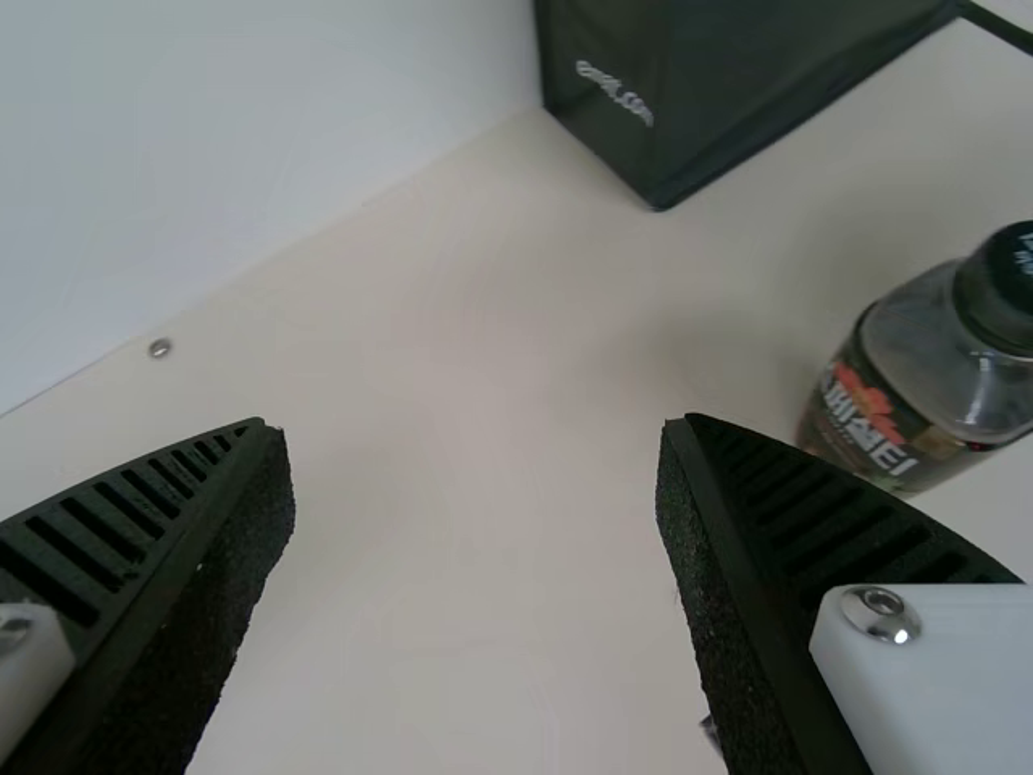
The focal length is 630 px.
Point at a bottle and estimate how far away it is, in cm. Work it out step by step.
Position in the image: (920, 380)
Endpoints: (892, 291), (985, 457)
Span in the image = sqrt((985 - 892)^2 + (457 - 291)^2) = 190 px
Actual span: about 6.8 cm
Distance from the camera = focal length * actual span / span in the image = 630 * 6.8 / 190 = 22.5 cm
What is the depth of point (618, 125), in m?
0.392
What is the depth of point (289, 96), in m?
0.357
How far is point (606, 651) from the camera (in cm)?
30.5
